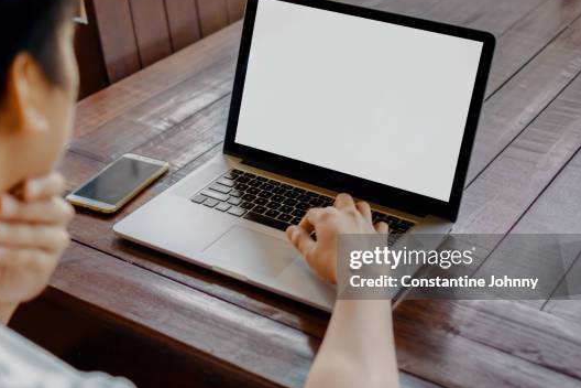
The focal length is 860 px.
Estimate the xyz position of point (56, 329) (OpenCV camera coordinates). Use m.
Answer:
(-0.34, 0.20, 1.25)

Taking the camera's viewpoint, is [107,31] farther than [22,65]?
Yes

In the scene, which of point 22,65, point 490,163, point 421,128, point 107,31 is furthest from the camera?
point 107,31

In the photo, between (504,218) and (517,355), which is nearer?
(517,355)

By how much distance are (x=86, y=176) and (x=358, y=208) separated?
18.4 inches

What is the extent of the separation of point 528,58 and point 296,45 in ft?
2.29

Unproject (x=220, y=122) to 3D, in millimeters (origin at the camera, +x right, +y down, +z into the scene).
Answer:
(-124, -126, 1534)

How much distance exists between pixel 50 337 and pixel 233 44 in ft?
2.69

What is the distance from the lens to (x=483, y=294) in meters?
1.10

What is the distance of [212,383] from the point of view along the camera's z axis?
1.07 m

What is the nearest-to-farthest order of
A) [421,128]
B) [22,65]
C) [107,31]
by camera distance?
[22,65] → [421,128] → [107,31]

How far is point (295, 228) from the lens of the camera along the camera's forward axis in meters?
1.14

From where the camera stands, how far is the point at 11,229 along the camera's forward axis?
85 cm

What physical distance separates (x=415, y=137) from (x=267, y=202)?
230 millimetres

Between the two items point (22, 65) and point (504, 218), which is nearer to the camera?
point (22, 65)

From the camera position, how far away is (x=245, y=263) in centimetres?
113

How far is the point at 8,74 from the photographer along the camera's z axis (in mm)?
674

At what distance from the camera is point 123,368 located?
1214 millimetres

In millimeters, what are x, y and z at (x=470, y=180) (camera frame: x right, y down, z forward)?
(284, -22, 1365)

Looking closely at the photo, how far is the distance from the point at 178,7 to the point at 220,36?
0.16m

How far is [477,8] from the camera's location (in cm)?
204

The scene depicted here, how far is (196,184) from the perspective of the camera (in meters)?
1.30

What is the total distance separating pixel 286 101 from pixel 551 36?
0.85m
